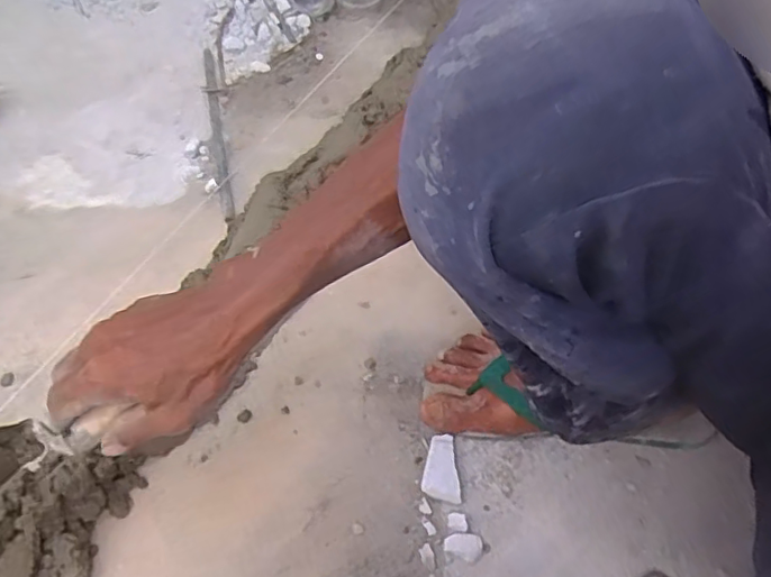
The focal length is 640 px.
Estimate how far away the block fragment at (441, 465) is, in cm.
56.5
